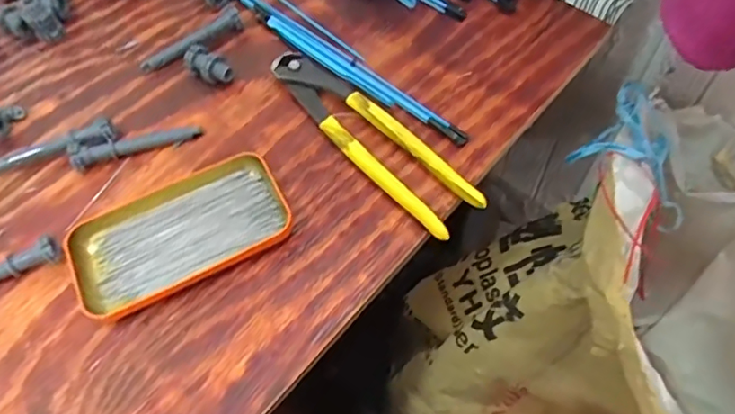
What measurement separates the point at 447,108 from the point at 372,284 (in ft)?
0.528

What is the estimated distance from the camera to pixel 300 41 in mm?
490

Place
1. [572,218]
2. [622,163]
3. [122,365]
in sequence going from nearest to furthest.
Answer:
[122,365], [622,163], [572,218]

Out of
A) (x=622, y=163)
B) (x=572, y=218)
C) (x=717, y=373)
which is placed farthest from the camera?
(x=572, y=218)

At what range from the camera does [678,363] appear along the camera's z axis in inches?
23.90

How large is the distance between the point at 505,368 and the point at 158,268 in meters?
0.480

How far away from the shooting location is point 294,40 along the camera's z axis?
19.37 inches

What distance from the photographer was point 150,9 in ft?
1.723

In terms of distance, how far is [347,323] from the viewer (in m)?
0.364

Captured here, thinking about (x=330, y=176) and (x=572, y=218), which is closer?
(x=330, y=176)

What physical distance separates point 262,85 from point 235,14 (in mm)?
76

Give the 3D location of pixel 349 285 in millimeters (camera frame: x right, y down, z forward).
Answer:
(-12, 53, 376)

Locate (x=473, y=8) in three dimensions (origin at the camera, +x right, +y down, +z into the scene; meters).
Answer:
(0.095, -0.178, 0.502)

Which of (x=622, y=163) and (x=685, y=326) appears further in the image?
(x=685, y=326)

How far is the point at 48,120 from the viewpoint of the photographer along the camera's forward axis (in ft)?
1.520

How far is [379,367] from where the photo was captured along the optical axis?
989 mm

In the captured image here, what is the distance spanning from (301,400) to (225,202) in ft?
2.174

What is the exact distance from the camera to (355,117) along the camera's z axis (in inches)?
17.46

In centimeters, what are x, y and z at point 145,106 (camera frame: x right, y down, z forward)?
(-18.6, -8.4, 46.8)

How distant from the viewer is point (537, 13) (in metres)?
0.515

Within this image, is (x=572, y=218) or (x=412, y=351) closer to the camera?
(x=572, y=218)

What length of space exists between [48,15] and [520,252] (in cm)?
62.4

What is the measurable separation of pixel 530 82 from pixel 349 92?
0.152 meters
